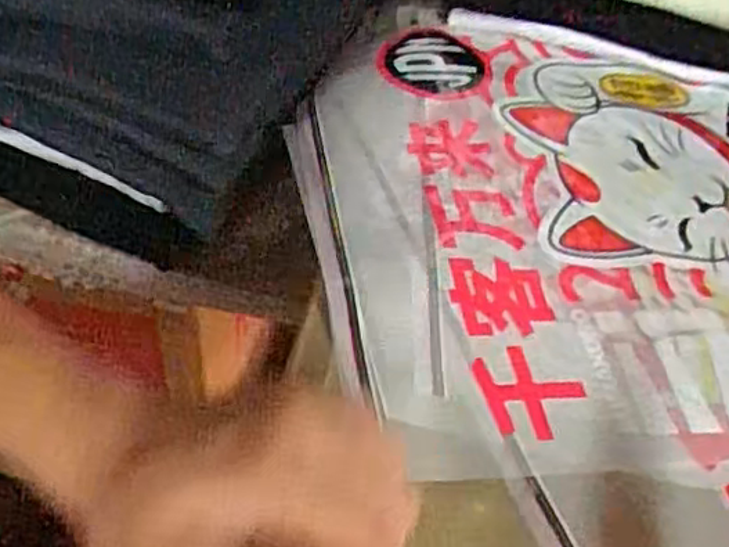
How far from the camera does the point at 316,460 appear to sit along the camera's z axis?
0.897ft

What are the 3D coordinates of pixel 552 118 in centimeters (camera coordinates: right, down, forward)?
(11.1, -9.4, 50.9)

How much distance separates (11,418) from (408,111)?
0.958ft

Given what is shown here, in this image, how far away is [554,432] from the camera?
0.37 meters

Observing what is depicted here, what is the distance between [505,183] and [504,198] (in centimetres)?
1.2

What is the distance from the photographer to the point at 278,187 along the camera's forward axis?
19.77 inches

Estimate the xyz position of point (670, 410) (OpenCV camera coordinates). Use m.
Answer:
(0.131, 0.058, 0.391)

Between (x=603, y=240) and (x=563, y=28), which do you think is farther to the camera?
(x=563, y=28)

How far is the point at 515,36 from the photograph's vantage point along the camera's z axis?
1.841ft

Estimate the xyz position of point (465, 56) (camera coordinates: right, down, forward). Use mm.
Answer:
(64, -142, 537)

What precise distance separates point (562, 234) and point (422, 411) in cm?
13.7

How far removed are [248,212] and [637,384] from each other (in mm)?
243

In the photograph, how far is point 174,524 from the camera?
25.9cm

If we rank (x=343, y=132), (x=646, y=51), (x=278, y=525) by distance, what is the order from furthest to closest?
1. (x=646, y=51)
2. (x=343, y=132)
3. (x=278, y=525)

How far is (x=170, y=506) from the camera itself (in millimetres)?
260

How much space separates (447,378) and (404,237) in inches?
3.30

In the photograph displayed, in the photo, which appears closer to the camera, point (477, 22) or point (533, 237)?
point (533, 237)

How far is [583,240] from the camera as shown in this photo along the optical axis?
0.45 meters

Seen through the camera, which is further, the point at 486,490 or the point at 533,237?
the point at 533,237

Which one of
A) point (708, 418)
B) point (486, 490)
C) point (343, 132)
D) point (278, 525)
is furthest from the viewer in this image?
point (343, 132)

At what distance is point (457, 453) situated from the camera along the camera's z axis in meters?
0.36

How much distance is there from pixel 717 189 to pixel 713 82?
9.4cm

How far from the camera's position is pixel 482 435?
14.45 inches
